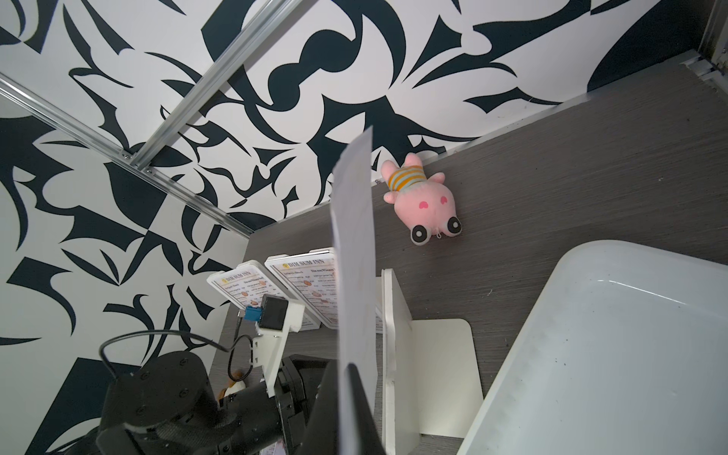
[INFO] farther from camera (point 107,268 vs point 479,44): point 107,268
[INFO] point 181,280 distance from lens: 803 millimeters
[INFO] Euclidean distance point 524,214 to point 479,44: 290 millimeters
[INFO] depth reading for point 141,193: 765 millimeters
[INFO] camera range to point 393,113: 569 millimeters
